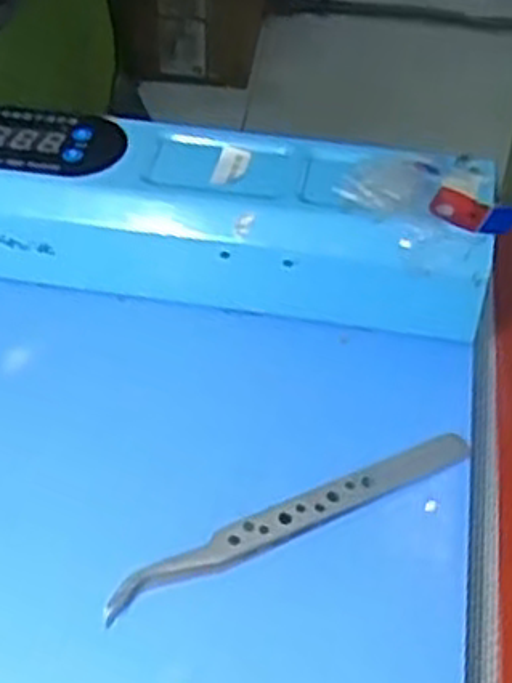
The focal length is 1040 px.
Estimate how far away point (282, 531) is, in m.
0.30
